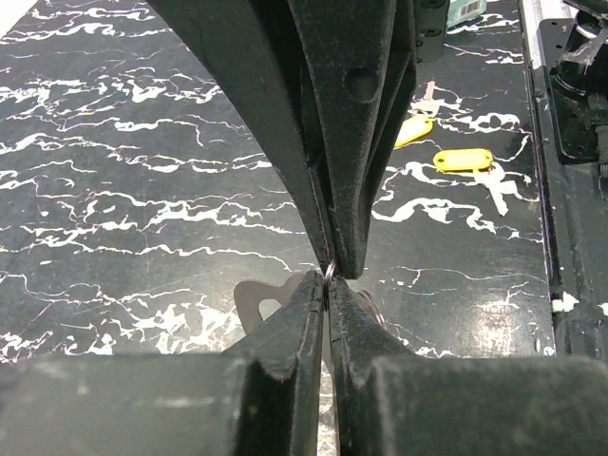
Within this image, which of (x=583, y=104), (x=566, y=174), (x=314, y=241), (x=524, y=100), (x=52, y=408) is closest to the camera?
(x=52, y=408)

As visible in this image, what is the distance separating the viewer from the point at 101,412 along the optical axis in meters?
0.03

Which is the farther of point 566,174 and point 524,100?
point 524,100

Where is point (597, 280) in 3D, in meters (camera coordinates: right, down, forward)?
(0.209, 0.037, 0.276)

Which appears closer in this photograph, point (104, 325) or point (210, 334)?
point (210, 334)

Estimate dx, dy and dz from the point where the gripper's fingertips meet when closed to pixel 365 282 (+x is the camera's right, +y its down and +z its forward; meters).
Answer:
(0.038, 0.022, 0.157)

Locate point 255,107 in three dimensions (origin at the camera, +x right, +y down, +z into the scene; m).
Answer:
(-0.012, -0.030, 0.104)

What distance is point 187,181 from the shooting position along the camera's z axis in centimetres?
39.7

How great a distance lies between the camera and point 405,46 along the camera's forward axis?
0.12 meters

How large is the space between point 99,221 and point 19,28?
443 millimetres

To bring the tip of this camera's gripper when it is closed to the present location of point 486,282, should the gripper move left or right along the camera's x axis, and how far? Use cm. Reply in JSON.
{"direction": "right", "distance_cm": 12.5}

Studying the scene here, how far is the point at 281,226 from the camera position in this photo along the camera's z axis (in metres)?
0.35

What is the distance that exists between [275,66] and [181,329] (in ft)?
0.86

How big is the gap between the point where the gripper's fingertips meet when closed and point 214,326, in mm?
185

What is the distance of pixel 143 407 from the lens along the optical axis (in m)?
0.03

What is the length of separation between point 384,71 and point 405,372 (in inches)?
2.97

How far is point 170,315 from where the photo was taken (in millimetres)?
322

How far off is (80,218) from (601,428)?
1.427ft

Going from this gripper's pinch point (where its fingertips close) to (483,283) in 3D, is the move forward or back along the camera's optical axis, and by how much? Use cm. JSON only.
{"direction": "forward", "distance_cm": 13.9}

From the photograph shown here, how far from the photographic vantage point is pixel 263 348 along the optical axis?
0.08 m

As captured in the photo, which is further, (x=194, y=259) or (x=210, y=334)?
(x=194, y=259)

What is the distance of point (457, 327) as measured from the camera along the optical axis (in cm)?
27.5

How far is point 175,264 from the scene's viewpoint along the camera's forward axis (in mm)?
347

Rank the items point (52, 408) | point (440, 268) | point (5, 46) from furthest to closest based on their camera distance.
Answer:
point (5, 46), point (440, 268), point (52, 408)

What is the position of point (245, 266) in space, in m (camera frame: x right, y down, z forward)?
(-0.046, 0.031, 0.333)

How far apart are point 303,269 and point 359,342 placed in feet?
0.79

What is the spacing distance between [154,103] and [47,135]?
0.408 feet
